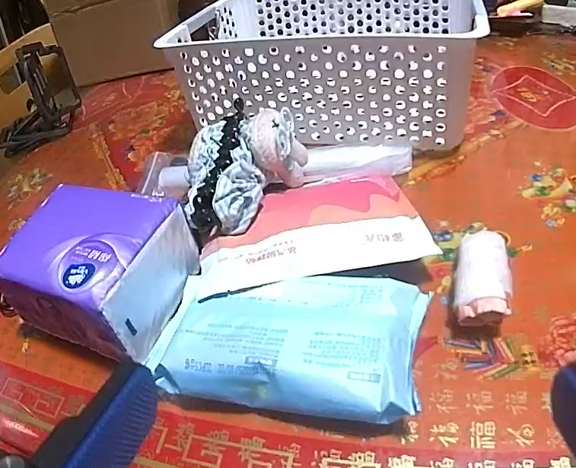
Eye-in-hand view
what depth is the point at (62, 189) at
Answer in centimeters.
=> Depth: 33.0 cm.
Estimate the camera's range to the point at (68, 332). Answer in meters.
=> Looks like 0.280 m.
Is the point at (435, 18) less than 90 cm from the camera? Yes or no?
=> yes
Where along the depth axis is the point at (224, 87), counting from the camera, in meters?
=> Depth: 0.411 m.
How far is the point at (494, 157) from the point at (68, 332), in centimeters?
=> About 37.8 cm.
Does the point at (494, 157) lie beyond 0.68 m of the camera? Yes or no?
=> no
